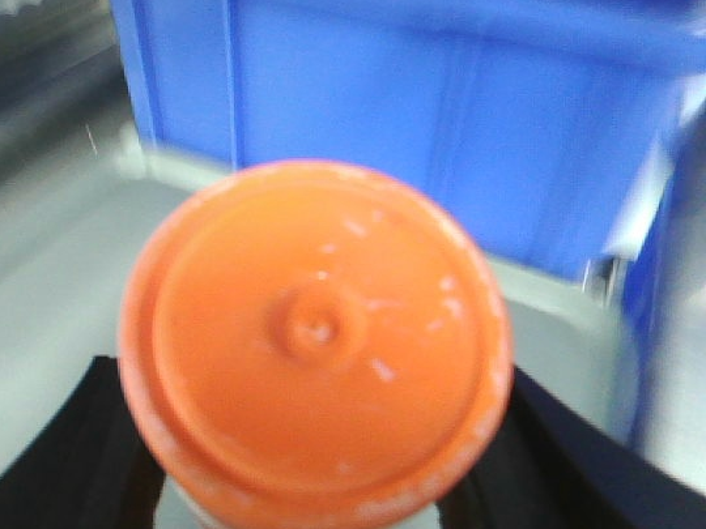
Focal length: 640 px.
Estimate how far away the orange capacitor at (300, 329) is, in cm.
8.2
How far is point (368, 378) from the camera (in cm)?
8.0
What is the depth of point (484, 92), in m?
0.331
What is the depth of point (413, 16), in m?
0.317
